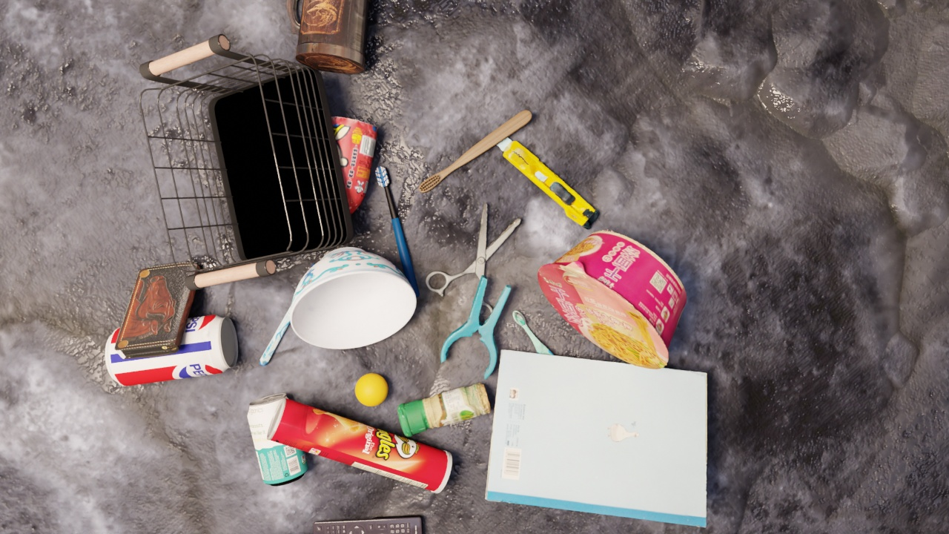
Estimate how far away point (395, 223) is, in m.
0.835
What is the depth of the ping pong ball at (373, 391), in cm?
83.5
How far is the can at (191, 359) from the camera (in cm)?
80.8
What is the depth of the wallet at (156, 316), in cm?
79.0
